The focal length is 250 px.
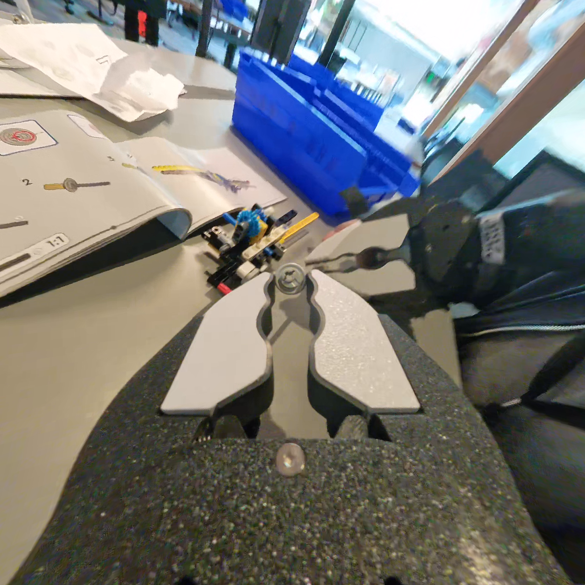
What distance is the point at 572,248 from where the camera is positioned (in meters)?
0.13

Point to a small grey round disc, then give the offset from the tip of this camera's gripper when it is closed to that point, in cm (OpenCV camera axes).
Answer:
(289, 281), offset (-0.1, 0.4, -0.3)

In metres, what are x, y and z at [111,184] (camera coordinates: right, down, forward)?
(-0.134, -0.080, 0.182)

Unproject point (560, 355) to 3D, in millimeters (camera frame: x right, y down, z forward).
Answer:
(256, 60, 235)

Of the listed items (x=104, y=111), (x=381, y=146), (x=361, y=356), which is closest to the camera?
(x=361, y=356)

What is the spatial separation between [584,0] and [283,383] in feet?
18.15

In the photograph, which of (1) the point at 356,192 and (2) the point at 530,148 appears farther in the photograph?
(2) the point at 530,148

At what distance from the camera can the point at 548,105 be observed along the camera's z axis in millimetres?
1222

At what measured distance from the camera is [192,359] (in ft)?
0.25

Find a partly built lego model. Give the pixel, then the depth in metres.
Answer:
(250, 240), 0.213 metres

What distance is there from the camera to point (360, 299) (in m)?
0.10

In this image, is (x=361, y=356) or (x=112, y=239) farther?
(x=112, y=239)

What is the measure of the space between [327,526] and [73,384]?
0.506 feet

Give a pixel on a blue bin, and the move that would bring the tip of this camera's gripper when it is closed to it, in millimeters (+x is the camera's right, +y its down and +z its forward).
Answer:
[300,142], offset (14, -219, 230)

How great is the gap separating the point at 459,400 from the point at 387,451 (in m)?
0.03

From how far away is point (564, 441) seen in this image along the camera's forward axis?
19.2 cm

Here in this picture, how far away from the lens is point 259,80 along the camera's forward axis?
0.38m

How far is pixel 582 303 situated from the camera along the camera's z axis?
25.3cm

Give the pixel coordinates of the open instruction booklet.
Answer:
(95, 196)

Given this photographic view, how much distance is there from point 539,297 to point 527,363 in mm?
92

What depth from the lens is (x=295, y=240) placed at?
0.31 m
